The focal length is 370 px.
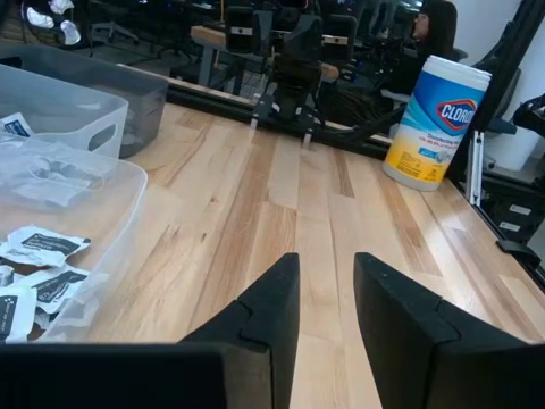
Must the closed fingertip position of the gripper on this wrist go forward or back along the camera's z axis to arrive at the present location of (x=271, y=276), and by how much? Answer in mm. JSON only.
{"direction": "back", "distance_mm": 20}

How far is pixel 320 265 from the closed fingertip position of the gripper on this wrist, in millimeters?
275

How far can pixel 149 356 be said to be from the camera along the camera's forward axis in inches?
1.39

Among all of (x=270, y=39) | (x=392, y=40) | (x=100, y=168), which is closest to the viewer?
(x=100, y=168)

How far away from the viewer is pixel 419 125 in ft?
1.966

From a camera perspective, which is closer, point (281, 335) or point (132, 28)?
point (281, 335)

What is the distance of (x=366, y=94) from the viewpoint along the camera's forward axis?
2370 mm

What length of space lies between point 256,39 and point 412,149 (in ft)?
1.021

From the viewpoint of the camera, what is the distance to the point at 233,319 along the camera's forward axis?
2.61 inches

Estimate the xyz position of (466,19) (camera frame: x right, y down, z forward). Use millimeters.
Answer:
(2157, -2056, 3957)

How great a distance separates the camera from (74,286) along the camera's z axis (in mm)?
268

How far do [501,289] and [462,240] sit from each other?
0.102m

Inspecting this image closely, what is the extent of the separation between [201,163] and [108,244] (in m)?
0.218

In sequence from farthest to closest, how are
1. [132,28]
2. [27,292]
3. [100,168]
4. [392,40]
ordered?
1. [132,28]
2. [392,40]
3. [100,168]
4. [27,292]

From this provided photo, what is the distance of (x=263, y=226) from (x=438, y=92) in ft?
1.220

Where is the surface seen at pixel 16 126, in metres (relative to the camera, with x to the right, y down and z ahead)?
(-0.290, -0.088, 0.433)

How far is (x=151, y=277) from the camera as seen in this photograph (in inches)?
12.17

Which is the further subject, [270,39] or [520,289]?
[270,39]

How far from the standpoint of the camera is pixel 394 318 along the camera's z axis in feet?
0.238

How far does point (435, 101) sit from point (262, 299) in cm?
59.4

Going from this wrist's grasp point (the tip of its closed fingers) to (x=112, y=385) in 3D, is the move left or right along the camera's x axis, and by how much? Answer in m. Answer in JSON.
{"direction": "left", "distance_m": 0.033}

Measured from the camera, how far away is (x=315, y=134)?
2.369 feet

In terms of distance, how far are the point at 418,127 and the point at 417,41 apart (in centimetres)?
143.7

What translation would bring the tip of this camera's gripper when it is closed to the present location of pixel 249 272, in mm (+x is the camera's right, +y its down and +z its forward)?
(-38, 43, 235)

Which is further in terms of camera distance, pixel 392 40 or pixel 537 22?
pixel 392 40

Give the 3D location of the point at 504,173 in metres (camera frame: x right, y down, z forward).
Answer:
(0.517, -0.069, 0.784)

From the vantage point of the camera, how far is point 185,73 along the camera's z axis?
2501 millimetres
